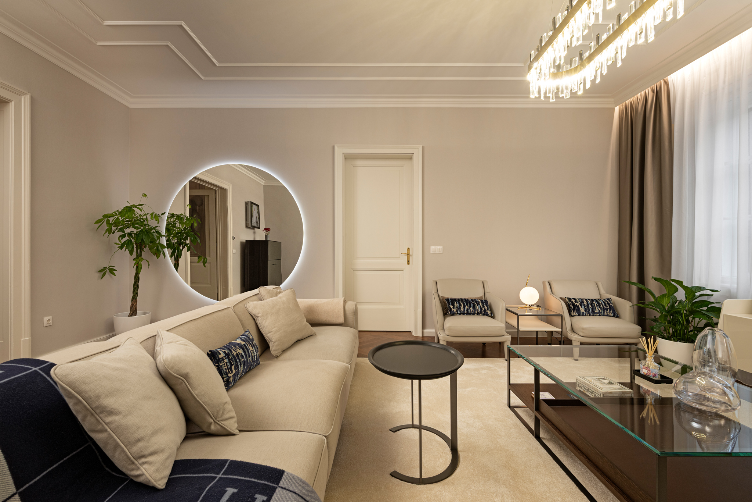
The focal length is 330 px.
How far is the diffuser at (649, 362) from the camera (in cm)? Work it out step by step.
Edge pixels: (653, 336), (653, 378)
Actual size ≈ 21.6 cm
Apparent size = 378 − 336 = 42 px
Distance from the camera = focal length × actual size ÷ apparent size = 330 × 21.6 ÷ 42 = 169.7 cm
